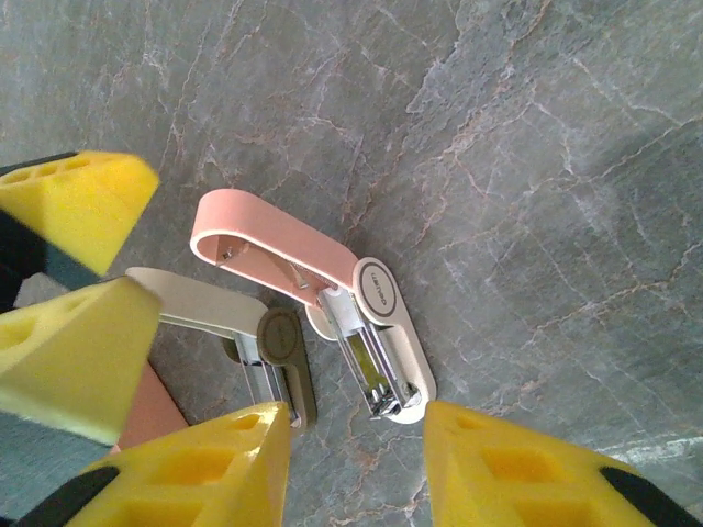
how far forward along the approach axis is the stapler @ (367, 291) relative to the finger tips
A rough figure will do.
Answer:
6cm.
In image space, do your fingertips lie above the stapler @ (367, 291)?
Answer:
No.
